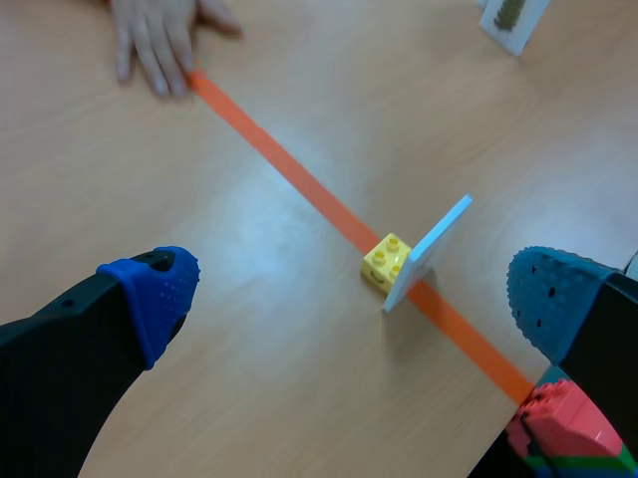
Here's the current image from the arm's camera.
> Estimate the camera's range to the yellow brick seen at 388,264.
27.1 cm
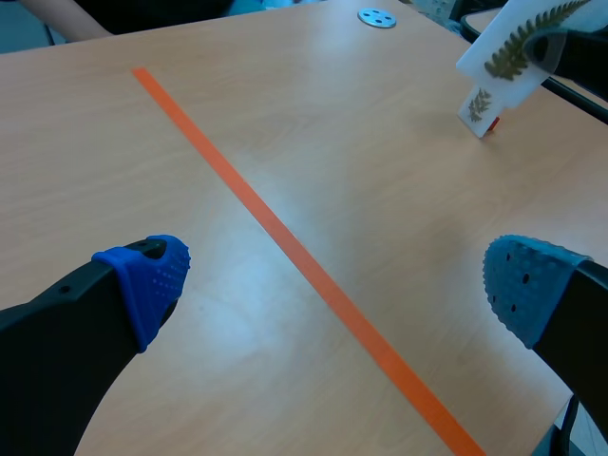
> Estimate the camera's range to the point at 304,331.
30.6 cm
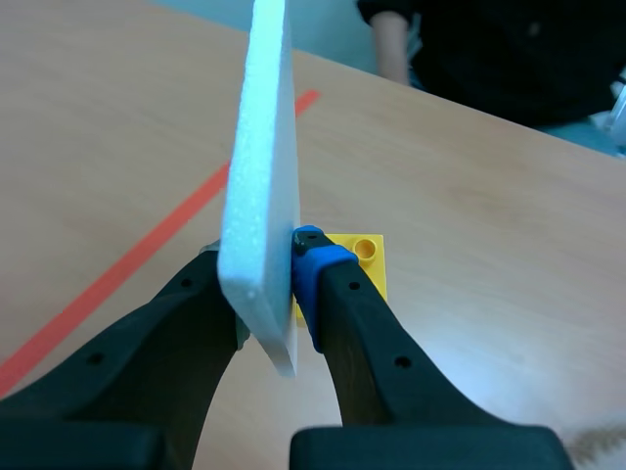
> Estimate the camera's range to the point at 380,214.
39.6 cm
